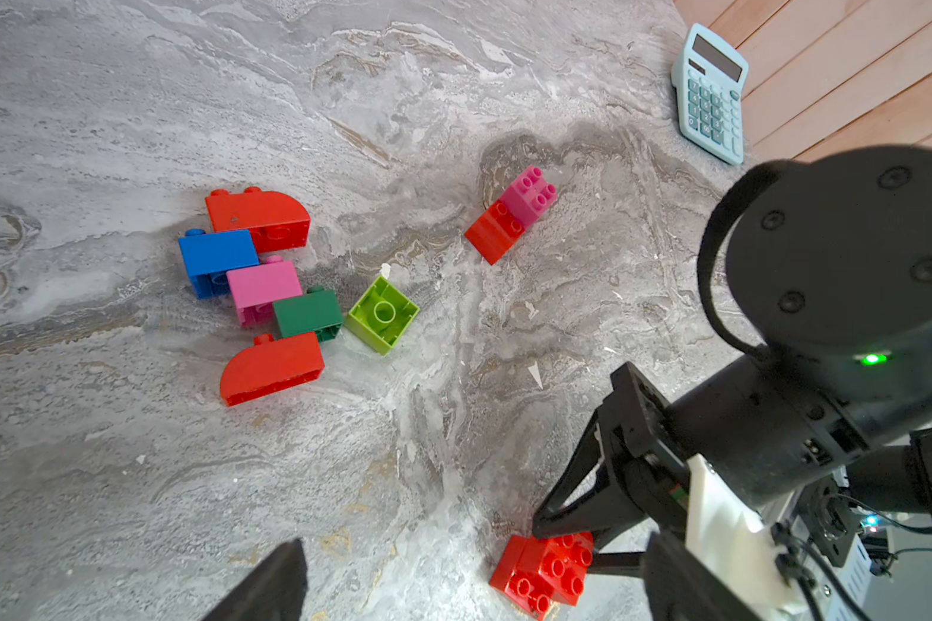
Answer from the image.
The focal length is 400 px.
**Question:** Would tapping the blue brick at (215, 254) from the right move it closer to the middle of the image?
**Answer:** no

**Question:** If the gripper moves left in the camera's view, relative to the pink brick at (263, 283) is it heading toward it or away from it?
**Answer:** toward it

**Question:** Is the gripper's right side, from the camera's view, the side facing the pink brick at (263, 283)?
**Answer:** no

